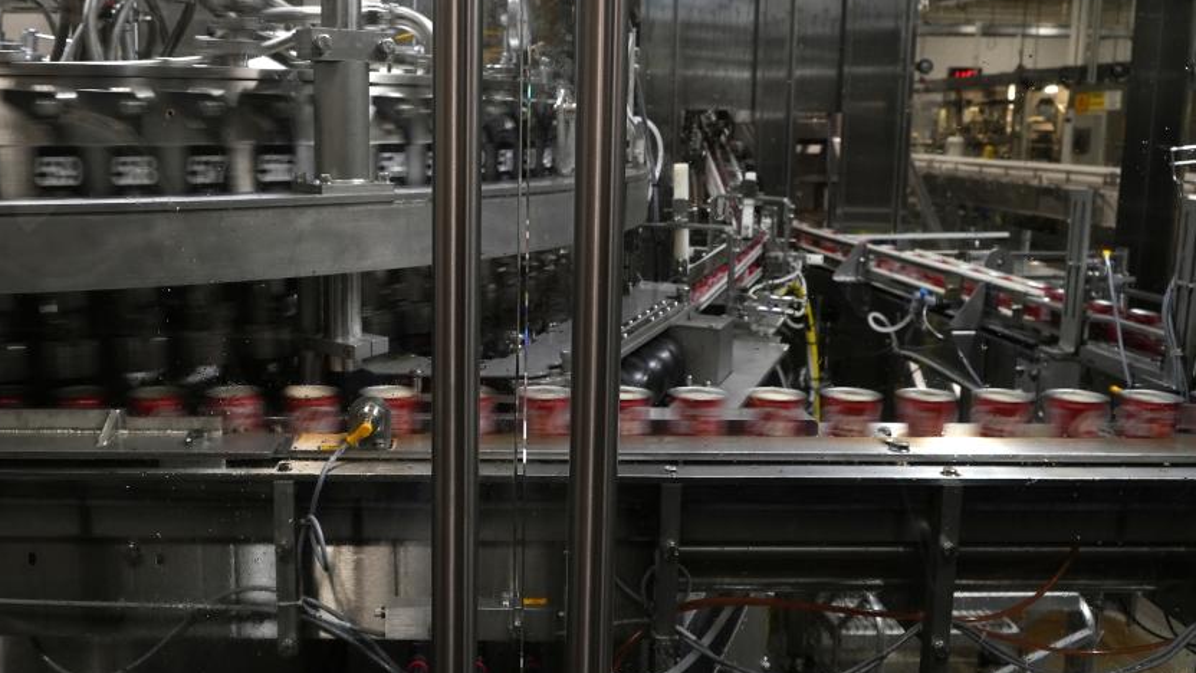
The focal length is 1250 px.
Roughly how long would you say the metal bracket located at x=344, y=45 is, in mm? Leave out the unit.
108
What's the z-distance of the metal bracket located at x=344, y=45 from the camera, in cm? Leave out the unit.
136.1
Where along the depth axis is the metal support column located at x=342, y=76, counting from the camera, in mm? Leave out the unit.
1367
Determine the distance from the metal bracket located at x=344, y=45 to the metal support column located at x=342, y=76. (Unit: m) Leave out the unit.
0.034
